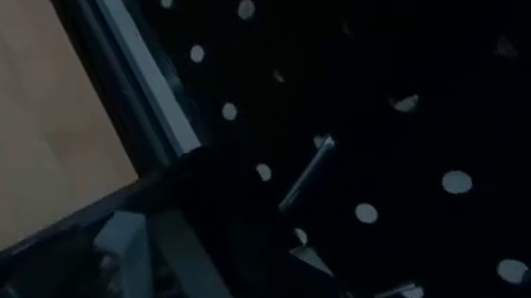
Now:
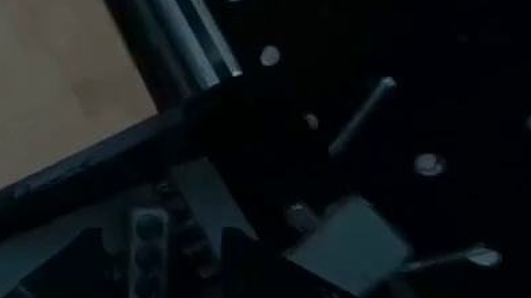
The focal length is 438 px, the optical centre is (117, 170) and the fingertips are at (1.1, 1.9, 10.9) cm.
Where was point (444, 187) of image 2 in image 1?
[379, 232]
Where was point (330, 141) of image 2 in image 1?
[282, 199]
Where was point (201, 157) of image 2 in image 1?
[174, 209]
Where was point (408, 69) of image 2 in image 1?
[346, 131]
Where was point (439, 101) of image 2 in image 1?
[372, 160]
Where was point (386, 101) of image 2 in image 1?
[329, 159]
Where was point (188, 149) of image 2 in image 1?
[164, 210]
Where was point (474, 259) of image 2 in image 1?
[405, 294]
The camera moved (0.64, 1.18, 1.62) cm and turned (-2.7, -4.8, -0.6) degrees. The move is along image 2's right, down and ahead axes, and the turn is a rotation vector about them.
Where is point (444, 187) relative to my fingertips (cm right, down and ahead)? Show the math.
In image 1: (379, 232)
Lens distortion: small
Corrected for the turn = (379, 232) rotated by (2.7, 4.8, 0.6) degrees = (429, 217)
Shift in y = 217 − 187 = 30 px
Pixels from centre = 217 − 170 = 47 px
Depth = (focal length × move down − pixels from centre × move ahead) / shift = (438 × 1.18 − 47 × 1.62) / 30 = (516.84 − 76.14) / 30 = 440.7 / 30 = 14.7 cm
Right of the camera = (x − centre x) × depth / focal length = (444 − 117) × 14.7 / 438 = 11.0 cm
Down from the camera = (y − centre y) × depth / focal length = (187 − 170) × 14.7 / 438 = 0.6 cm
Offset = (right, down, depth) − fingertips = (11.0, 0.6, 14.7) − (1.1, 1.9, 10.9) = (9.9, -1.3, 3.8) cm
Between the fingers? no
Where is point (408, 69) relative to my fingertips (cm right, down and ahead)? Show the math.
In image 1: (346, 131)
Lens distortion: small
Corrected for the turn = (346, 131) rotated by (2.7, 4.8, 0.6) degrees = (397, 110)
Shift in y = 110 − 69 = 41 px
Pixels from centre = 110 − 170 = -60 px
Depth = (focal length × move down − pixels from centre × move ahead) / shift = (438 × 1.18 − (-60) × 1.62) / 41 = (516.84 − (-97.2)) / 41 = 614.04 / 41 = 15.0 cm
Right of the camera = (x − centre x) × depth / focal length = (408 − 117) × 15.0 / 438 = 10.0 cm
Down from the camera = (y − centre y) × depth / focal length = (69 − 170) × 15.0 / 438 = -3.5 cm
Offset = (right, down, depth) − fingertips = (10.0, -3.5, 15.0) − (1.1, 1.9, 10.9) = (8.9, -5.4, 4.1) cm
Between the fingers? no
